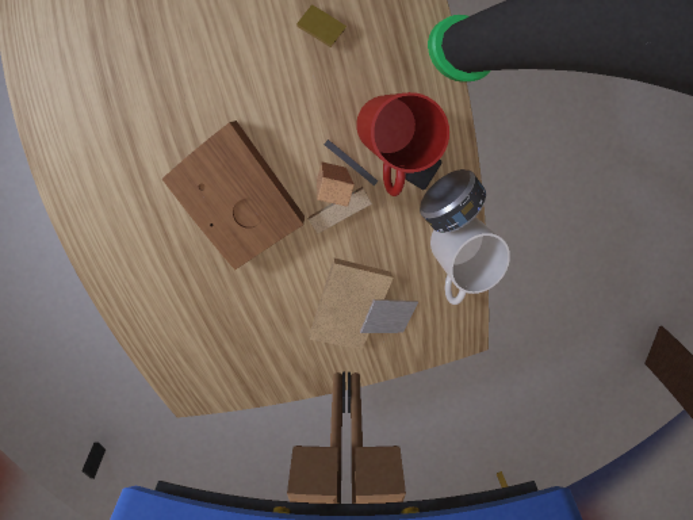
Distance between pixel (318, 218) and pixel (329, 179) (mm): 110 mm
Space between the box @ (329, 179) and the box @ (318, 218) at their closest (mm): 15 mm
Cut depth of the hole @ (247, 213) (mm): 5 mm
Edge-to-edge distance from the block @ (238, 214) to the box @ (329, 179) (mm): 41 mm
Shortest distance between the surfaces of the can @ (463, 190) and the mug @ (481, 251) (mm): 16 mm
